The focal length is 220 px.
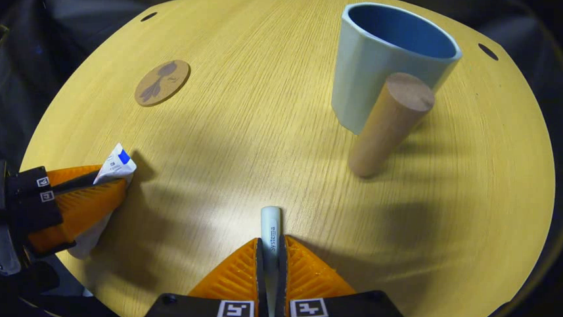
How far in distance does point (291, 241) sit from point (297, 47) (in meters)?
0.22

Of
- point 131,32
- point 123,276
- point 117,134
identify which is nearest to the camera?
point 123,276

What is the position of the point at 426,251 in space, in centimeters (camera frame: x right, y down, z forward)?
(11.5, 8.3, 12.2)

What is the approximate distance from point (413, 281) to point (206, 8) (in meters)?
0.55

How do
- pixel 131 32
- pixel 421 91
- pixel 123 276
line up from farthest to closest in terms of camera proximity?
pixel 131 32 → pixel 123 276 → pixel 421 91

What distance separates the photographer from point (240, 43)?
0.751 ft

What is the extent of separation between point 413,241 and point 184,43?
15.08 inches

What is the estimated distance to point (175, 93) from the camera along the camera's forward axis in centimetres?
20.7

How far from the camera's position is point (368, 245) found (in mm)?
132

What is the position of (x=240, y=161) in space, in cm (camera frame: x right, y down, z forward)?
(-3.3, 0.3, 16.7)

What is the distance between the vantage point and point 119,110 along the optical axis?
0.21 meters

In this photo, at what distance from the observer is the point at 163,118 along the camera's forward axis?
0.640ft

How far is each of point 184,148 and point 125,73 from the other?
23.6 cm

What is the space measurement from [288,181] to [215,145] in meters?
0.07

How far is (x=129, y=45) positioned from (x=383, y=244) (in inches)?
21.78

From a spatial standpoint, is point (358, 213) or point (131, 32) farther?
point (131, 32)

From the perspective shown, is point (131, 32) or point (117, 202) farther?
point (131, 32)

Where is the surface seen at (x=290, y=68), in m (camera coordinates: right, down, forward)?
(0.010, -0.106, 0.200)

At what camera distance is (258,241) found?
12.9cm

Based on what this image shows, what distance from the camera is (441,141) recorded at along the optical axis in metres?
0.15

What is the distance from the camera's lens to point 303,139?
16.8 centimetres

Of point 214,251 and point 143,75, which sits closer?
point 214,251

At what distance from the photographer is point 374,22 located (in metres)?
0.11
